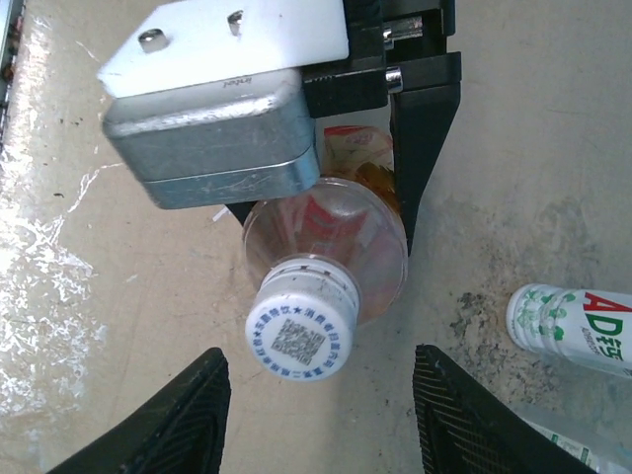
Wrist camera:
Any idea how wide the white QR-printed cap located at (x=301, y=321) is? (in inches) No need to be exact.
1 in
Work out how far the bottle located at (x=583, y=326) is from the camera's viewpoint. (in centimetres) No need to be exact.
31 cm
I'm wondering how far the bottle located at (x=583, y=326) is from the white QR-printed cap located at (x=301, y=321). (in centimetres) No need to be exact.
31 cm
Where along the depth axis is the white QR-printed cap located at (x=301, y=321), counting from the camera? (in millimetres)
100 mm
